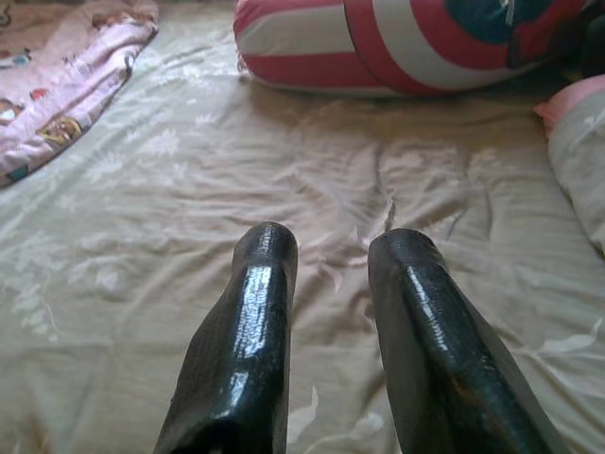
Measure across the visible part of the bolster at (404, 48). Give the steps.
Physical span: about 59.5 cm
Endpoints: (237, 48), (568, 48)
Span in pixels = 568 - 237 = 331 px
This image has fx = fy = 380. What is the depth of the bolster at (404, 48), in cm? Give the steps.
Depth = focal length * physical span / span in pixels = 380 * 59.5 / 331 = 68.3 cm
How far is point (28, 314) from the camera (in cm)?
42.6
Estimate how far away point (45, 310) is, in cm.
42.9
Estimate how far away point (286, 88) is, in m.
0.779
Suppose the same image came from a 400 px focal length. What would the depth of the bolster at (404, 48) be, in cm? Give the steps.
Depth = focal length * physical span / span in pixels = 400 * 59.5 / 331 = 71.9 cm
